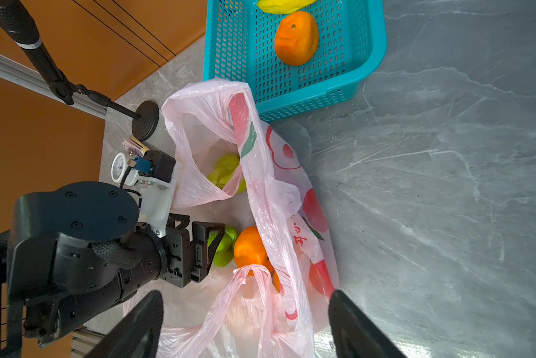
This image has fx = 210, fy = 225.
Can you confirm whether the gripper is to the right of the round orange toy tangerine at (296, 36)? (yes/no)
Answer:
No.
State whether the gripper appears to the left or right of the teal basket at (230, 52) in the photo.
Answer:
right
